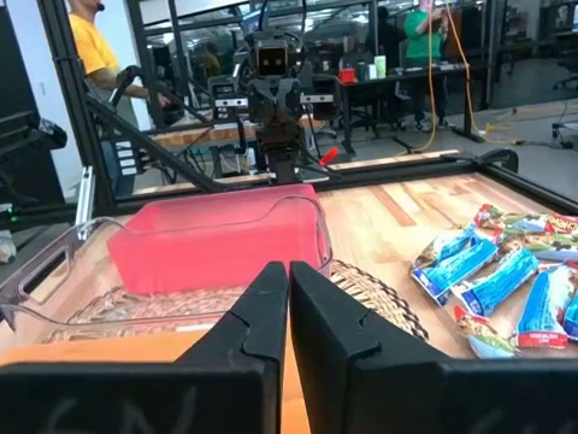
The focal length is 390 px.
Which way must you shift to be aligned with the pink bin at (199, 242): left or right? Left
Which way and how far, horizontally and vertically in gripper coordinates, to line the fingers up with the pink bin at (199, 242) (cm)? Left 7.3cm and down 12.4cm
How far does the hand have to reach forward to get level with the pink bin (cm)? 29.2cm
